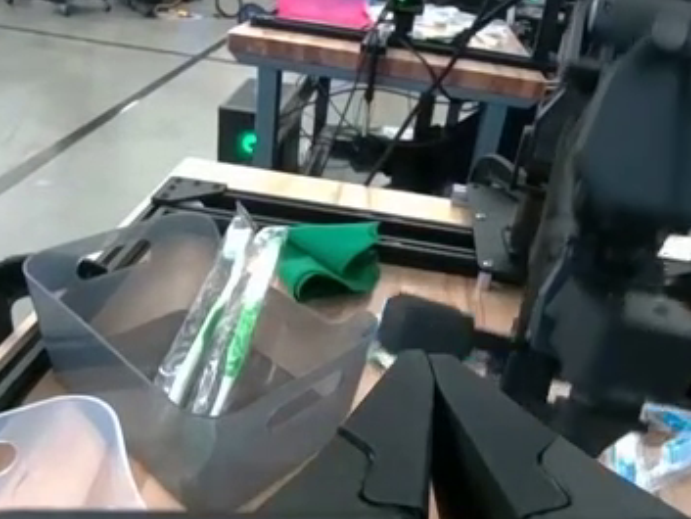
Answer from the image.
> Could you tell me how far apart point [47, 40] and point [355, 357] really are? I need it in millimetres. A rough figure will do. Number only.
5083
> From where this photo was taken, how far away is the grey bin located at [132, 318]? I need it in millimetres. A rough figure will do. Number only.
475
> From this vantage point, how far off is point [167, 22]? I need it in millimetres. A rough figure will do. Number only.
5458
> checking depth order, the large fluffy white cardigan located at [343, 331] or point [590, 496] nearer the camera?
not in this picture
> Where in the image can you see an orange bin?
not found
